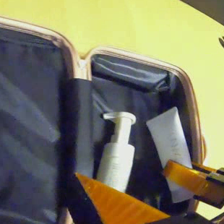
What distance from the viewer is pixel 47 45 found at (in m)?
0.300

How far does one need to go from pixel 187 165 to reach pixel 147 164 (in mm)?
76

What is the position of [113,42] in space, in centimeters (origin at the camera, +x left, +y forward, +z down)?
(-0.9, 47.0, -15.9)

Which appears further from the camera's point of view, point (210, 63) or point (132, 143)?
point (210, 63)

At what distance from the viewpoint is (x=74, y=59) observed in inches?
11.97

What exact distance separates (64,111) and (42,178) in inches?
3.86

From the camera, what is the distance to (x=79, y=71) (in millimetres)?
304

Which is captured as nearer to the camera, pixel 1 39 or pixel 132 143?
pixel 1 39

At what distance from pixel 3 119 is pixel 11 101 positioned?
2.7cm

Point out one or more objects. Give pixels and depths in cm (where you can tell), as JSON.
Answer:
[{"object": "tube", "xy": [170, 140]}, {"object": "white pump bottle", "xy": [115, 150], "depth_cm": 34.0}]

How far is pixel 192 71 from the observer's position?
635 mm

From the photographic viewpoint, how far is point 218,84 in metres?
0.715

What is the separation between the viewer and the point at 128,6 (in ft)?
1.790

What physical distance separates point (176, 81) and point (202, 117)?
0.748ft

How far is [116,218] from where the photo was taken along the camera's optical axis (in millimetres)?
105

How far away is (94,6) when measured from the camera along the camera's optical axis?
0.474 m

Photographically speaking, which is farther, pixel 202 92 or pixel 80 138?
pixel 202 92

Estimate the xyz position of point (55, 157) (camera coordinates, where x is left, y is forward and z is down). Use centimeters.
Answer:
(6.4, 27.0, 6.3)
